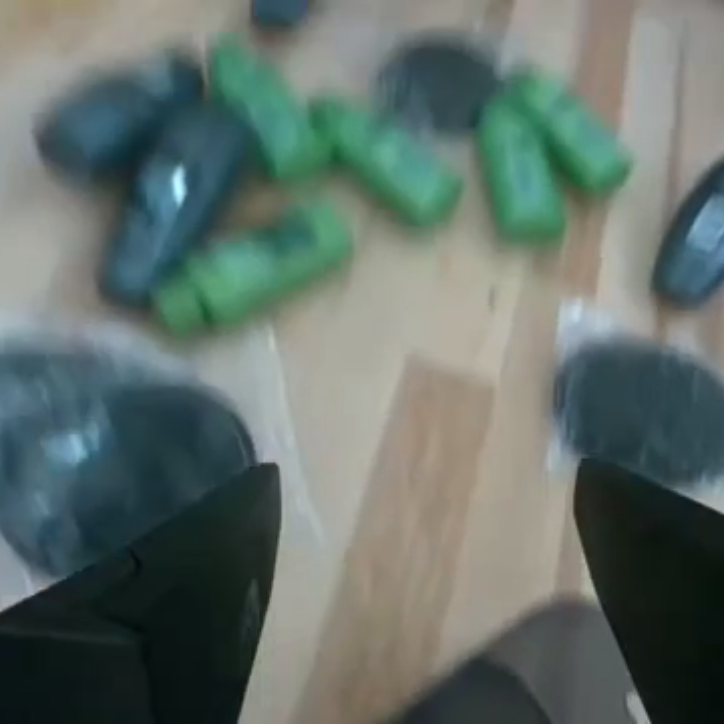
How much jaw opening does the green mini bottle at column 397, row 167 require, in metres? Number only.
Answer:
0.038
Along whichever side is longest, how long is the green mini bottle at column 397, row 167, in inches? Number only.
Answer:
3.8
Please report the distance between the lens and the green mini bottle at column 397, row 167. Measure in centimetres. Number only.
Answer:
34.7
